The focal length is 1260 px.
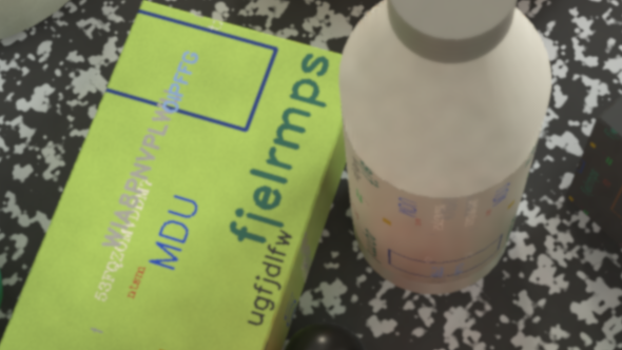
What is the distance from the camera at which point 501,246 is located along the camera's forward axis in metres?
0.424

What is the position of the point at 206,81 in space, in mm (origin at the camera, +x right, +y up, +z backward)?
(-36, 32, -435)

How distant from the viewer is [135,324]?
0.408 meters

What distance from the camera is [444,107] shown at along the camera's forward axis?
310 mm

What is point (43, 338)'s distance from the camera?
408mm

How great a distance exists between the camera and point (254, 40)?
44.0 cm

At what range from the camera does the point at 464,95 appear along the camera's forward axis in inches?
12.10

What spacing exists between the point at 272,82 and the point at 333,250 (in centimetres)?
6.5

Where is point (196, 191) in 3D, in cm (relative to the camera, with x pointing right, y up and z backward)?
(-3.8, -0.5, -42.2)

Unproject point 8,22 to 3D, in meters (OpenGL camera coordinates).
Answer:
(-0.114, 0.058, -0.476)

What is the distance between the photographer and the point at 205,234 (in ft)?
1.367

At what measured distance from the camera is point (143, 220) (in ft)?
1.377

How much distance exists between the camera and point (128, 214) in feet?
1.381
